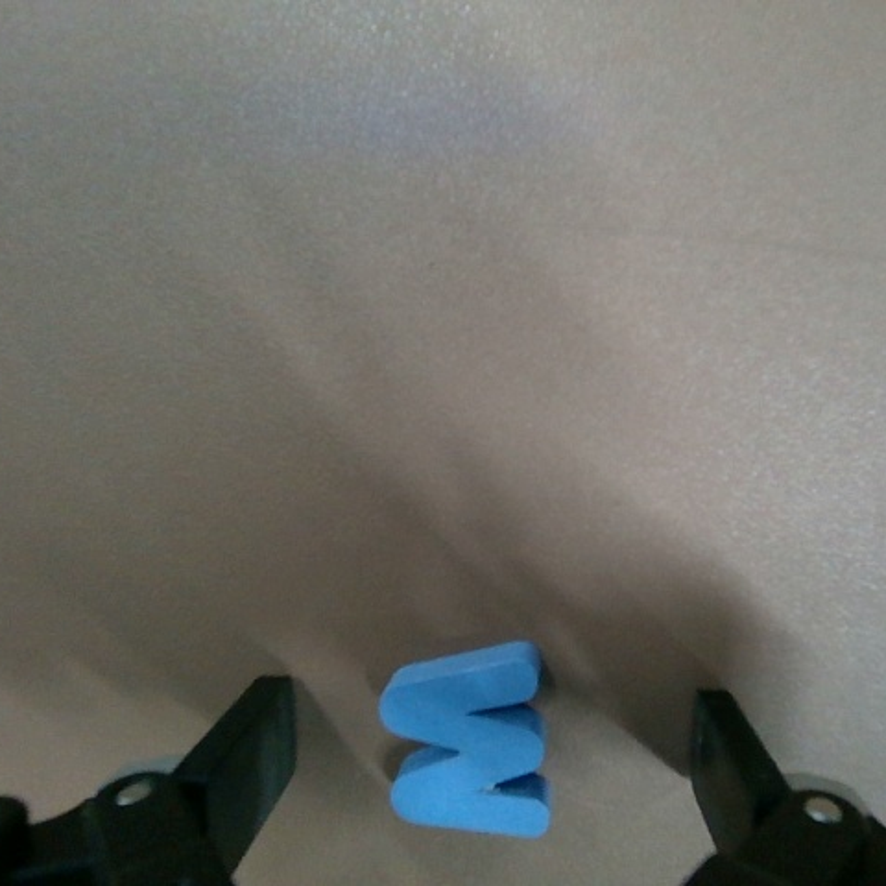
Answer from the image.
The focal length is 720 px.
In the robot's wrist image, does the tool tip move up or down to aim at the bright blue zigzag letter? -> up
